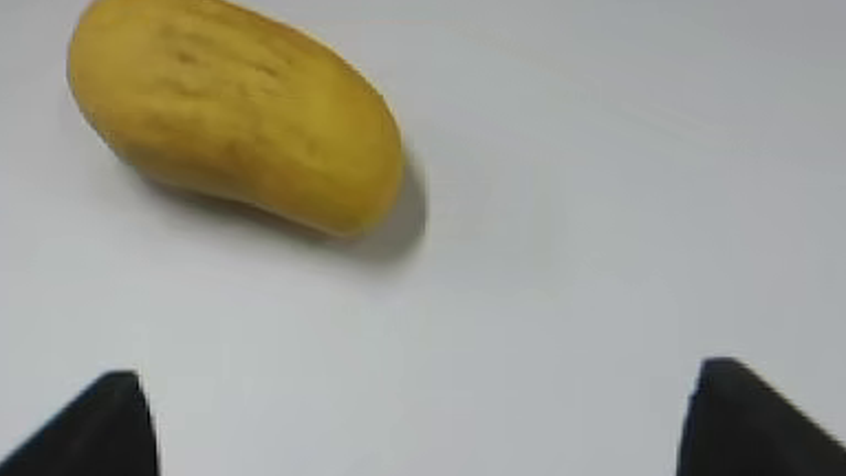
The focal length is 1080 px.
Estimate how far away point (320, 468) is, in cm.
32.0
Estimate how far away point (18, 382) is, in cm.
33.1
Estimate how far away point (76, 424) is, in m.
0.10
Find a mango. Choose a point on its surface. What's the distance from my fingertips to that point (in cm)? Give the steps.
Where the fingertips would meet: pixel (426, 457), depth ~ 12.1 cm
Mango: pixel (219, 100), depth ~ 31.6 cm
Ahead = object depth - fingertip depth = 31.6 - 12.1 = 19.5 cm
Right of the fingertips ~ -6.2 cm
Down from the fingertips ~ -6.4 cm
Distance = sqrt(ahead**2 + right**2 + down**2) = sqrt(19.5**2 + (-6.2)**2 + (-6.4)**2) = 21.4 cm
